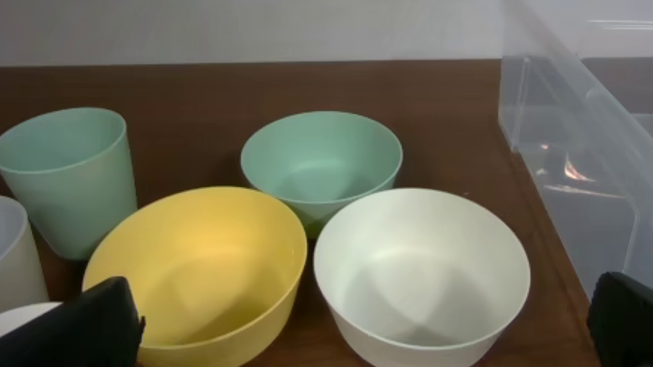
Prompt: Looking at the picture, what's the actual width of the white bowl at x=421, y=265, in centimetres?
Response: Roughly 11.7 cm

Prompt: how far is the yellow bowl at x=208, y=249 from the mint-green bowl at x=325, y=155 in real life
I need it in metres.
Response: Roughly 0.132 m

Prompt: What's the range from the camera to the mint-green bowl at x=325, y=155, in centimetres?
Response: Roughly 41.6 cm

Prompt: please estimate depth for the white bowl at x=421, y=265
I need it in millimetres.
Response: Roughly 318 mm

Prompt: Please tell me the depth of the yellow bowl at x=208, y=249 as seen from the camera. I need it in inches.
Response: Roughly 12.7 in

